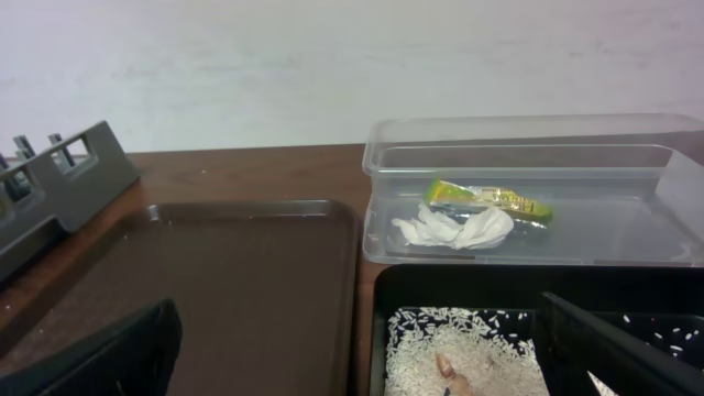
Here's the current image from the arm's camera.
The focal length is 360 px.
In this picture, how far from the camera is point (607, 55) in inches? A rough figure will do.
around 21 in
distance from the black tray at (462, 288) to point (415, 96) in inches? A rough figure will do.
around 15 in
camera to point (607, 312) distance pls
(Unit: inches) A rough figure will do.
around 11 in
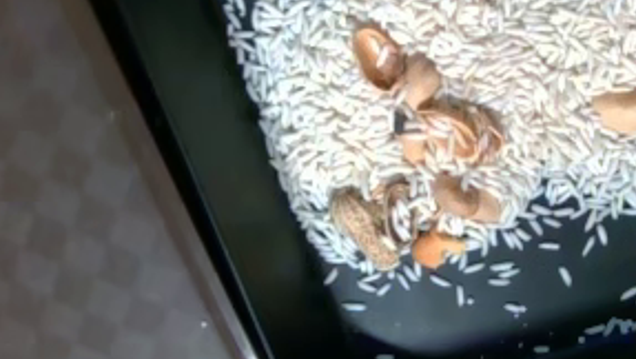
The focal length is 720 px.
In this picture, how far from the camera is point (27, 147) in inches? A rough figure will do.
around 9 in
distance from point (386, 229) to point (27, 147) in inches? A rough figure will do.
around 4 in
camera to point (315, 196) distance pls
(Unit: inches) A rough figure will do.
around 9 in
